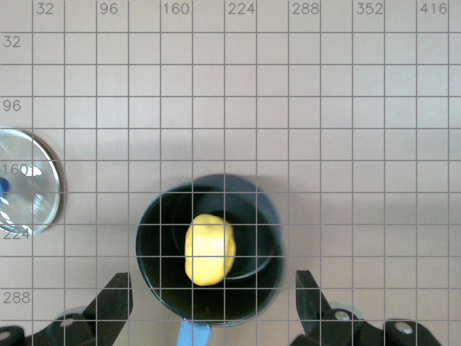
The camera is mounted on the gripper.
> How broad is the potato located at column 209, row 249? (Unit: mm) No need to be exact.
about 66 mm
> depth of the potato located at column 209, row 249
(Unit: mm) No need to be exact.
about 324 mm
